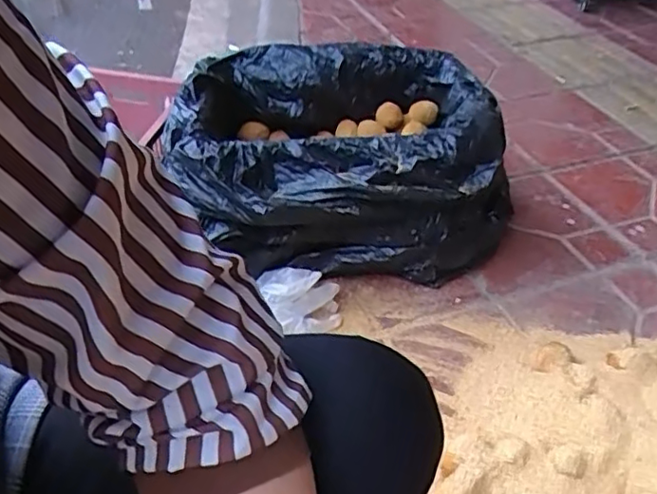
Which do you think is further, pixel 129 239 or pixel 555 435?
pixel 555 435

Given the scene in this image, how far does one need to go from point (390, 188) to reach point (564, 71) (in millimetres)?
1103

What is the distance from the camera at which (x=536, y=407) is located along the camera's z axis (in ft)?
2.65

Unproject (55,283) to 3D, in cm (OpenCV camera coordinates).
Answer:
(-10.2, 1.4, 23.1)

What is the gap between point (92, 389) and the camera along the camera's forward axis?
0.872 ft

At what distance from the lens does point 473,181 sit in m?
0.94

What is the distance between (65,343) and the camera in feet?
0.85

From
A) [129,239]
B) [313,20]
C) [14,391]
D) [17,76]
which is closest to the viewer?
[17,76]

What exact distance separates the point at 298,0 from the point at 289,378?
2184 mm

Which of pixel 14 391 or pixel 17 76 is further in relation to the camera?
pixel 14 391

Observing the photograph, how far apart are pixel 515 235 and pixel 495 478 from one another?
536mm

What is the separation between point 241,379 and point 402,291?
0.74 metres

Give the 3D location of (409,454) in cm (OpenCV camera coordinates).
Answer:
(5.2, 13.3, 39.4)

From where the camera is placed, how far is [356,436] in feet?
1.33

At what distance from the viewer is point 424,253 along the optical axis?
1005 millimetres

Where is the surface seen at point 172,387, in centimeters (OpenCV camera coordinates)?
(-7.4, 6.6, 29.0)

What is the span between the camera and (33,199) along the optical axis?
21.7 centimetres

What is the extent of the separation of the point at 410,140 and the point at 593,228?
0.43m

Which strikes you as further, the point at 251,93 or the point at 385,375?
the point at 251,93

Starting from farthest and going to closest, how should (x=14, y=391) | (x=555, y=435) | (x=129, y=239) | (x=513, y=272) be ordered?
(x=513, y=272) → (x=555, y=435) → (x=14, y=391) → (x=129, y=239)

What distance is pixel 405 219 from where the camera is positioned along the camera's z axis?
97.1 cm

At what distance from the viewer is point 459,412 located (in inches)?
33.37

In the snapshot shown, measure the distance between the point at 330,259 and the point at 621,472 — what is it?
514 mm
